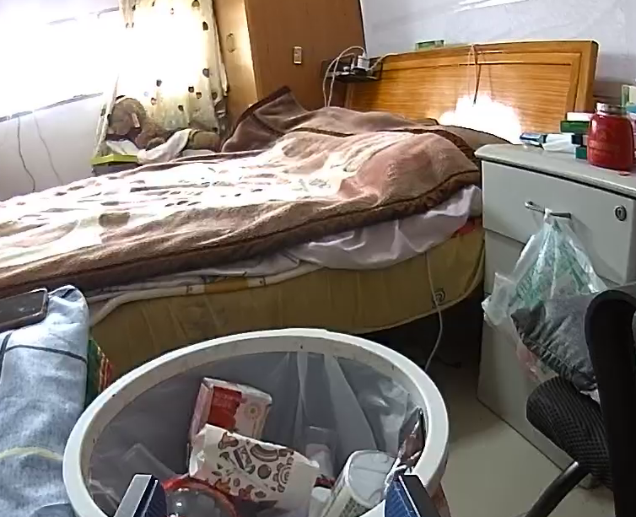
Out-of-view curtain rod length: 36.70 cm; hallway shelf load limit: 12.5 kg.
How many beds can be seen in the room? One bed
Does point (291, 78) sit beyond the 4800 mm mark from the camera? Reply YES or NO. NO
How far is the crumpled patterned paper cup at (254, 461) from me, looking through this camera? Use millimetres. 318 mm
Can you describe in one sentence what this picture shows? A lined white bin with discarded packaging stands in the foreground of a bedroom, with a blanket-covered bed, a pale bedside cabinet and part of a black chair around it.
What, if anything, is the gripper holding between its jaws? The gripper does not appear to be holding anything.
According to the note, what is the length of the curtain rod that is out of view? The curtain rod's length is given as 36.70 cm.
